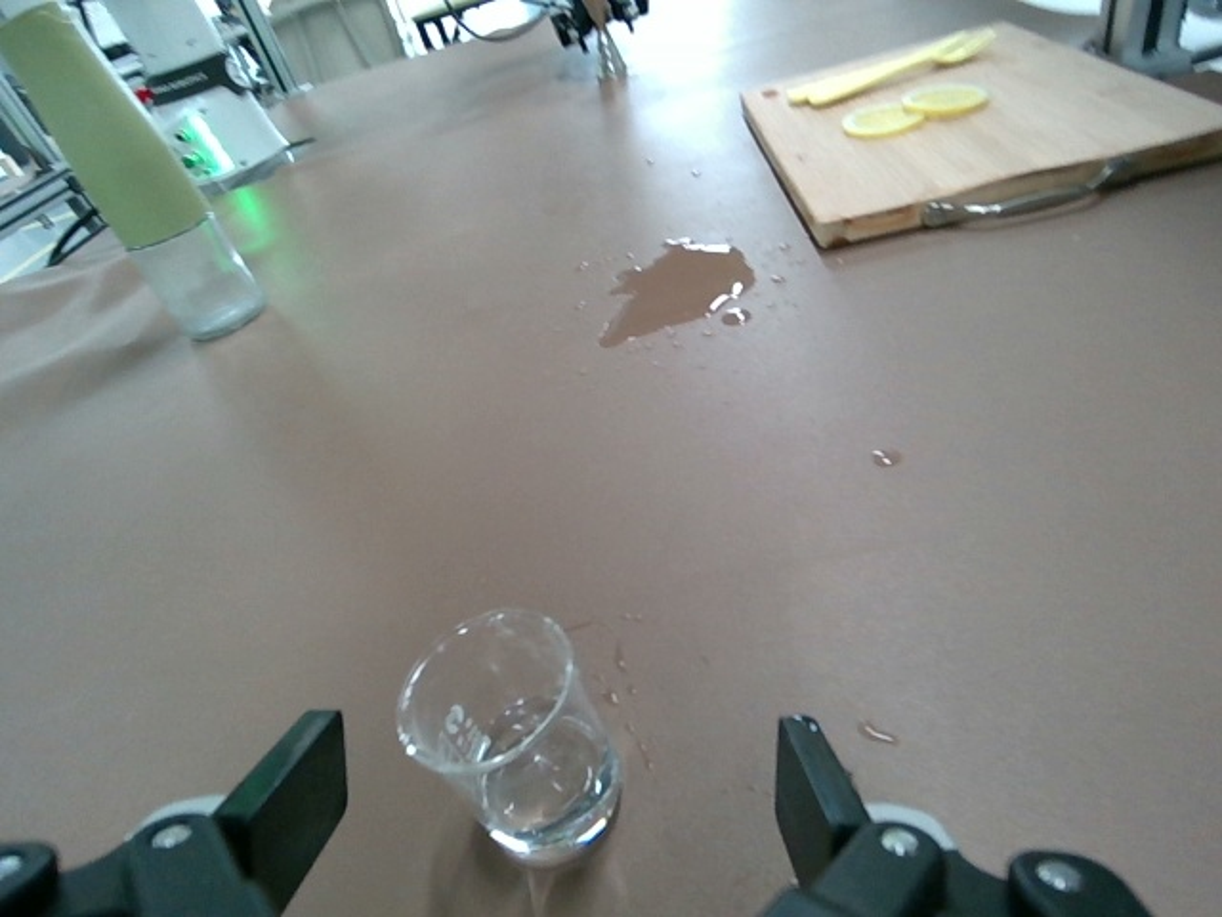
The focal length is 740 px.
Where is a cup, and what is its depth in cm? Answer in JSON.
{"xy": [499, 717], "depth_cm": 23.0}
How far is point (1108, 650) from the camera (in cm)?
21.5
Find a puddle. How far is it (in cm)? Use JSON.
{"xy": [697, 281], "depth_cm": 46.1}
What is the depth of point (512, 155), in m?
0.794
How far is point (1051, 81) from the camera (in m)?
0.522
